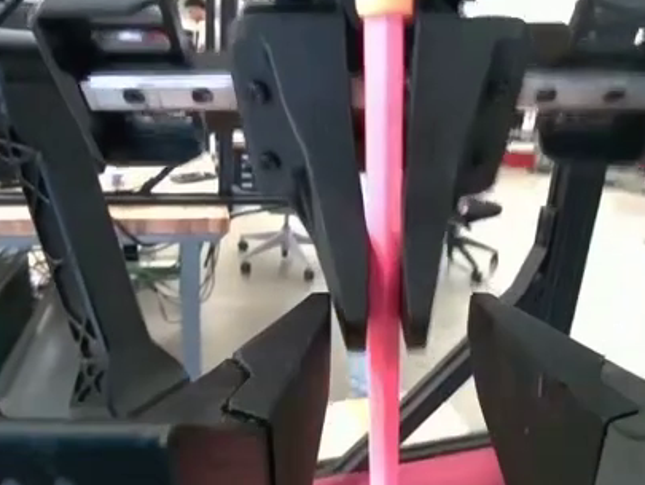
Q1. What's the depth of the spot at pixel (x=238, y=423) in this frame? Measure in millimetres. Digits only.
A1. 58

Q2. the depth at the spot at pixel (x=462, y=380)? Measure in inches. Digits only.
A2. 17.1

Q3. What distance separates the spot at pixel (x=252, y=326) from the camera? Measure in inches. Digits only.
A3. 97.4

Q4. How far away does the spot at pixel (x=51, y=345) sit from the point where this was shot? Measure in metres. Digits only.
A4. 2.175

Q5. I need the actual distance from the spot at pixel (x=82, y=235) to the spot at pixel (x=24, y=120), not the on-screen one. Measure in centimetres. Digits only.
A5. 8.0

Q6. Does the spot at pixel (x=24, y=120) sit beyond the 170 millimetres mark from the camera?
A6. Yes.

